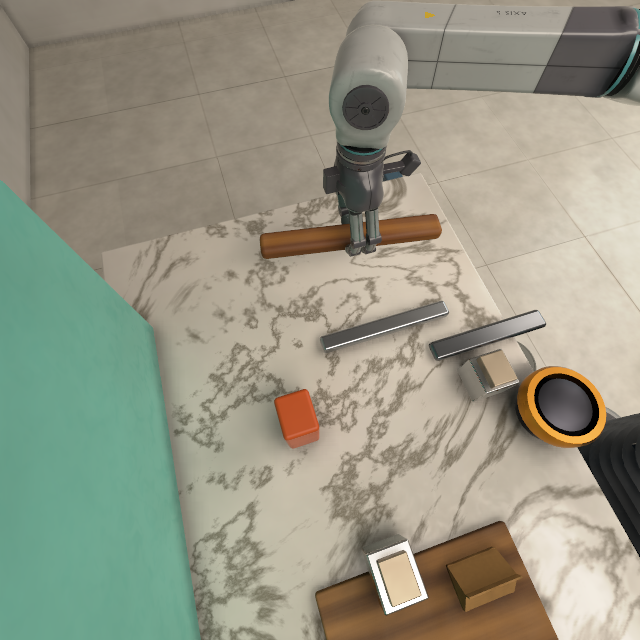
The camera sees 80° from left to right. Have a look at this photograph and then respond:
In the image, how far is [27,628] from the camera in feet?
0.809

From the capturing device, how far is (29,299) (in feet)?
1.148

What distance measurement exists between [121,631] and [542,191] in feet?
7.788

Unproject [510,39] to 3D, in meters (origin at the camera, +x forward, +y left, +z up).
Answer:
(0.368, -0.185, 0.273)

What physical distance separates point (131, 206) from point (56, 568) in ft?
6.636

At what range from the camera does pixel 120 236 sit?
6.236 ft

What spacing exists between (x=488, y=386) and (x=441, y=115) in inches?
86.14

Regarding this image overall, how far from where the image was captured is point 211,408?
2.065ft

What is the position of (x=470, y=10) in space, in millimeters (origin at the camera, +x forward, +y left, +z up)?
(379, -151, 310)

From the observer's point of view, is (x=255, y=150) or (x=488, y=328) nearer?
(x=488, y=328)

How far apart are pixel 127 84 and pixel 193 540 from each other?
2.757 meters

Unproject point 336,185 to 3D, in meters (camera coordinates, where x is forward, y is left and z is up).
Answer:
(0.487, -0.021, 0.173)

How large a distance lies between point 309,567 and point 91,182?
2227 millimetres

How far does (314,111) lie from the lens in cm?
227.5

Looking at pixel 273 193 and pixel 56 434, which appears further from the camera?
pixel 273 193

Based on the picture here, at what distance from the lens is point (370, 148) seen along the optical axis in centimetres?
42.5

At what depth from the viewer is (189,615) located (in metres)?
0.492

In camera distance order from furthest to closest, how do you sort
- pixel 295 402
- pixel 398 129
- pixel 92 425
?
pixel 398 129 → pixel 295 402 → pixel 92 425

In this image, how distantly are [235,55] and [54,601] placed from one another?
2.974 metres

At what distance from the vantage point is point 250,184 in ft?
6.695

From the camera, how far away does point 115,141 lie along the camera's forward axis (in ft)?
7.123

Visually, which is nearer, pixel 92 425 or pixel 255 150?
pixel 92 425

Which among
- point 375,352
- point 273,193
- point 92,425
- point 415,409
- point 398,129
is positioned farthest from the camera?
point 398,129
